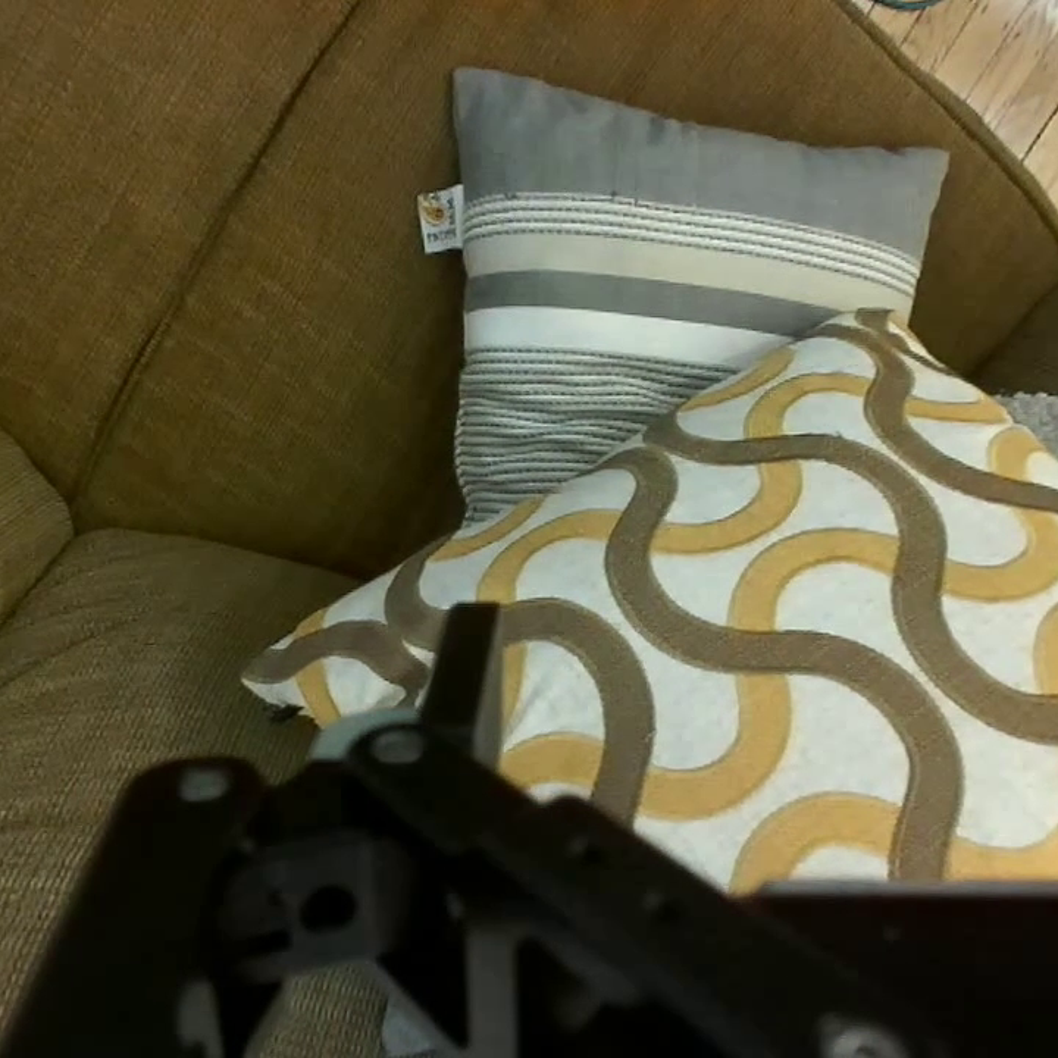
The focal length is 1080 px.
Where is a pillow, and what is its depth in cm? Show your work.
Pixel: (676, 240)
Opposite edges: (465, 294), (912, 292)
Size in pixels = sqrt((912 - 465)^2 + (294 - 292)^2) = 447 px
Real size ≈ 31.5 cm
Distance from the camera = focal length * real size / size in pixels = 1080 * 31.5 / 447 = 76.1 cm
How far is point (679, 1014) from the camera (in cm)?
7.4
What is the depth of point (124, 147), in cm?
70.0
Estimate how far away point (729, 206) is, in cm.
70.0
